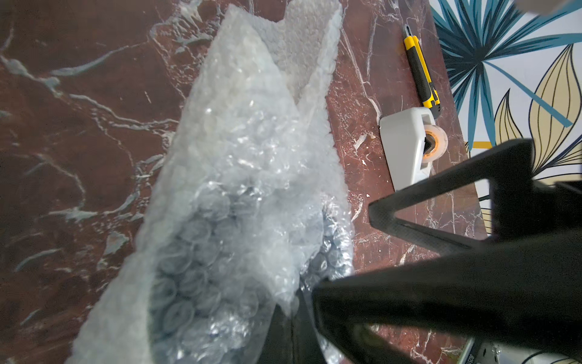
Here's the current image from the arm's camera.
> How far does the camera sit from point 122,133 (centimeters)? Digits only.
13.6
> Which sits in front relative to the camera, point 101,125 or point 523,214?
point 523,214
> In this picture, how far from the camera is point 144,224 (centimeters)? Digits only.
13.3
> From where this photo was taken, how far away is point 129,30 (centimeters)? Digits only.
14.6
> Guess how far point 130,149 is from the lens. In centimeters, please. Digits only.
13.8
